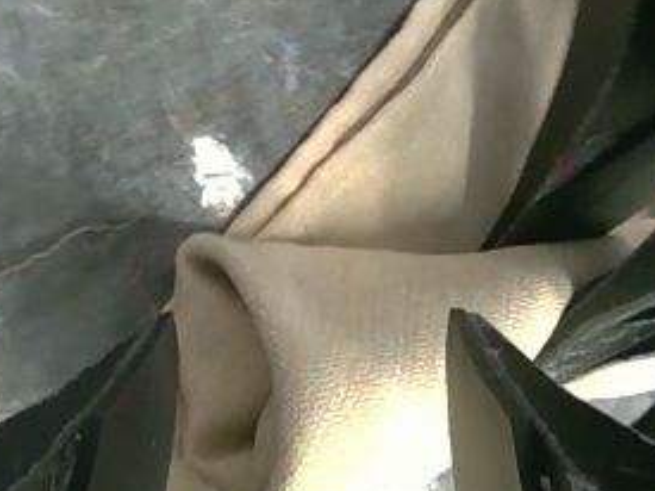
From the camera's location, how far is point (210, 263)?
7.45 inches

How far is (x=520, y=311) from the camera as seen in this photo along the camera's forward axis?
0.697 feet

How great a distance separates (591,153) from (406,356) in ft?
0.217

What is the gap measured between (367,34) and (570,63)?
0.149 feet

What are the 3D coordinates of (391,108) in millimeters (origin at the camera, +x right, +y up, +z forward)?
(15, 33, 221)

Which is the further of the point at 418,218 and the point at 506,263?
the point at 418,218

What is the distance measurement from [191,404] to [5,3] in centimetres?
8.6

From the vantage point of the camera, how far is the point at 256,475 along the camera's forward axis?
0.188 metres

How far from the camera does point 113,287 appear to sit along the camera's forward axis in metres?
0.178

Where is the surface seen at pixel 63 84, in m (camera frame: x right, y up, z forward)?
(-0.046, 0.028, 0.160)

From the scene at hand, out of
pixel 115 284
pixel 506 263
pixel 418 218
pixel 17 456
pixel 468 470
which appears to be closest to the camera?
pixel 17 456

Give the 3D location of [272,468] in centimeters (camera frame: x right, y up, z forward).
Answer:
(-1.1, -4.3, 18.2)

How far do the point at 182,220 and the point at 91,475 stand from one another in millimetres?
97

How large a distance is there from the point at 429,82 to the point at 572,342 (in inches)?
2.79

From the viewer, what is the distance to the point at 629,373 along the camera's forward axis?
0.237 m

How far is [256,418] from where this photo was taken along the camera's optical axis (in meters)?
0.192

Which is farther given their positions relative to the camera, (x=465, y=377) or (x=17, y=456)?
(x=465, y=377)

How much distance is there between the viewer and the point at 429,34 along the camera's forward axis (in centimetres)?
22.4

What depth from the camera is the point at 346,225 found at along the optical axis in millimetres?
219

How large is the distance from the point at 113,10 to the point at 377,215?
88 mm

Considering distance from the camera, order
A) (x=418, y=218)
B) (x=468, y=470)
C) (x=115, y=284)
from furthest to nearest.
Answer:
1. (x=418, y=218)
2. (x=115, y=284)
3. (x=468, y=470)

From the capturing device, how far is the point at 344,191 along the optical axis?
21.6 centimetres

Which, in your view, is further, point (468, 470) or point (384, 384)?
point (384, 384)
